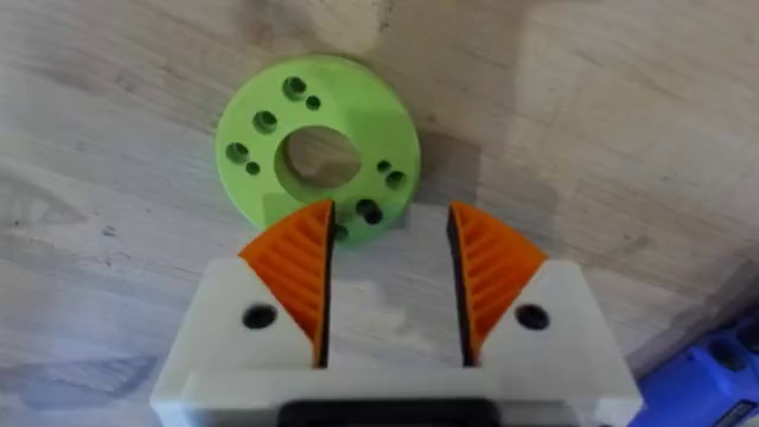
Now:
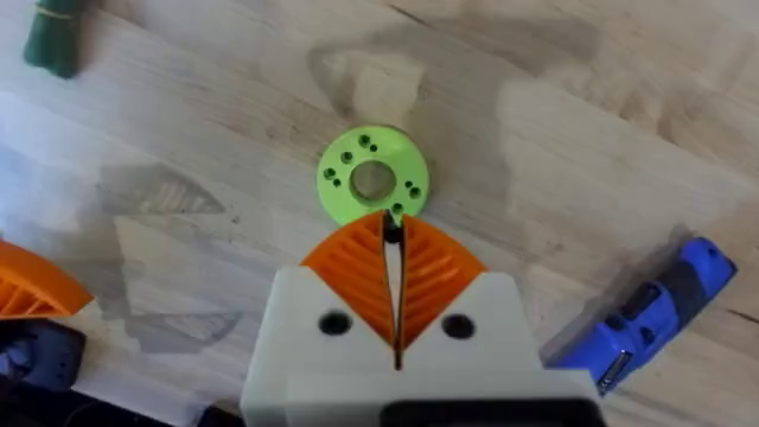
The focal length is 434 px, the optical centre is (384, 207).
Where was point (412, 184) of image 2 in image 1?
[390, 166]
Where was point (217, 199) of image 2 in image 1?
[69, 203]
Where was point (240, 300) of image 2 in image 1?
[148, 341]
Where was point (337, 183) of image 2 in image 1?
[253, 168]
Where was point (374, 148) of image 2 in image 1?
[314, 104]
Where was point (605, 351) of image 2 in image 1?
[708, 395]
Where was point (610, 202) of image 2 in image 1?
[738, 166]
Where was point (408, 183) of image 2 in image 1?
[383, 164]
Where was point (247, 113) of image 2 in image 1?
[72, 46]
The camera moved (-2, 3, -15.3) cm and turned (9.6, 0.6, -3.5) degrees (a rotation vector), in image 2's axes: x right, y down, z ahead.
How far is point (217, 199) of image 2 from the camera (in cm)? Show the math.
Match in image 1: (69, 203)
Lens distortion: small
Without the rotation = (69, 203) rotated by (-9.6, -0.6, 3.5) degrees = (58, 257)
Parallax in x = 58 - 217 = -159 px
Pixels from centre = 58 - 384 = -326 px
Depth = (focal length × move right - pixels from centre × move ahead) / parallax = (434 × (-2) - (-326) × (-15.3)) / (-159) = (-868 - 4987.8) / (-159) = -5855.8 / (-159) = 36.8 cm
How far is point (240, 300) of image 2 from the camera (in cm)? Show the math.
Match in image 1: (148, 341)
Lens distortion: small
Without the rotation = (148, 341) rotated by (-9.6, -0.6, 3.5) degrees = (115, 410)
Parallax in x = 115 - 240 = -125 px
Pixels from centre = 115 - 384 = -269 px
Depth = (focal length × move right - pixels from centre × move ahead) / parallax = (434 × (-2) - (-269) × (-15.3)) / (-125) = (-868 - 4115.7) / (-125) = -4983.7 / (-125) = 39.9 cm
